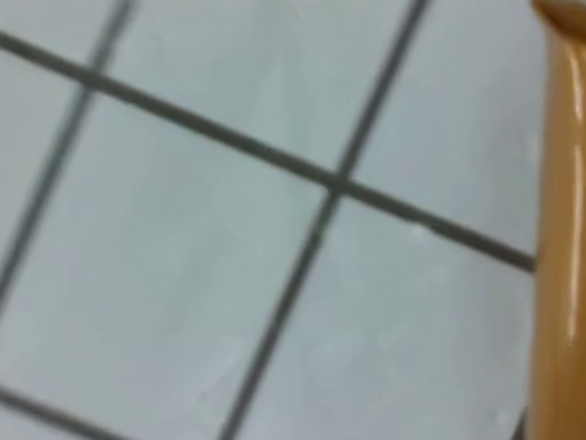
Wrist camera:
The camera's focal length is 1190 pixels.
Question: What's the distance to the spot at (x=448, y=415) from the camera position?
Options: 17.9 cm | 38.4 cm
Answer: 17.9 cm

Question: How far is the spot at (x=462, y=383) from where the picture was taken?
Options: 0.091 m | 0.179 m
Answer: 0.179 m

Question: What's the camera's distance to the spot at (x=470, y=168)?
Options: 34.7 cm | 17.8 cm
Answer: 17.8 cm

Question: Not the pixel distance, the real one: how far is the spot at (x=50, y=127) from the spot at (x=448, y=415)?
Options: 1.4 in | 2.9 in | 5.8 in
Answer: 2.9 in

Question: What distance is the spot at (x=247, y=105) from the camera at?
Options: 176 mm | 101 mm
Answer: 176 mm

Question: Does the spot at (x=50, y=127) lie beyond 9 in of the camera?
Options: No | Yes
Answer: No

